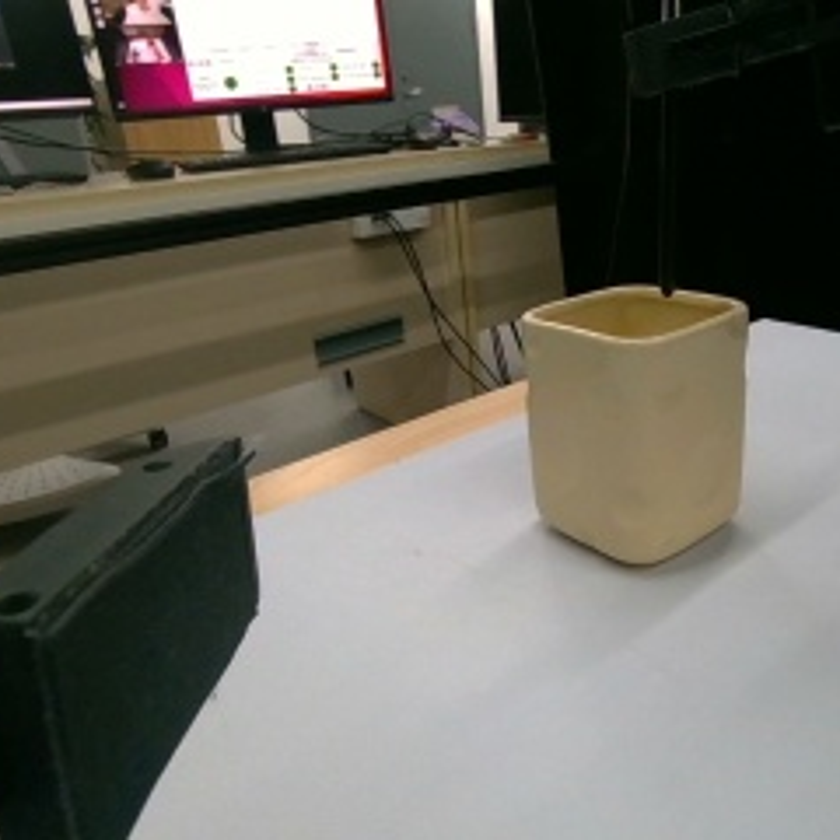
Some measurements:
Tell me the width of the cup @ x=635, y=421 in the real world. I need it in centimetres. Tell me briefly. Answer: Something like 9.6 cm.
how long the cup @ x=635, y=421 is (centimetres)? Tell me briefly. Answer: I'd say 13.6 cm.
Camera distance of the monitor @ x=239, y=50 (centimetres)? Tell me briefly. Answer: Its depth is about 157.8 cm.
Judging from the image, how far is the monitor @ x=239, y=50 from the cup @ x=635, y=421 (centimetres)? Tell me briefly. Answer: Looks like 161.7 cm.
